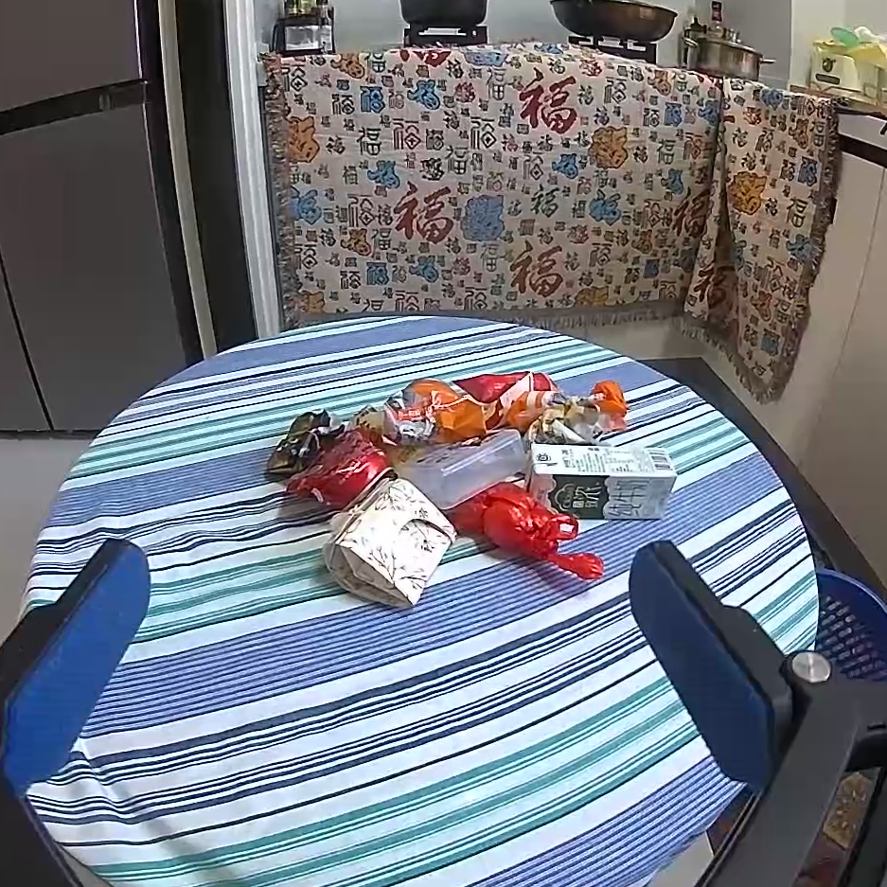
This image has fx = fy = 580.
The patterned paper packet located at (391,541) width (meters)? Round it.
Approx. 0.08 meters.
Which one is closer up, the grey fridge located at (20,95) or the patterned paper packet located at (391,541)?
The patterned paper packet.
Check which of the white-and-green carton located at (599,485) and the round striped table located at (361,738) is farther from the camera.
The white-and-green carton.
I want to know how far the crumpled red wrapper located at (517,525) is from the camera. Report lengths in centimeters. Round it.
Approx. 41 centimeters.
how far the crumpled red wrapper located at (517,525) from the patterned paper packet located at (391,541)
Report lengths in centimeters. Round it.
Approx. 9 centimeters.
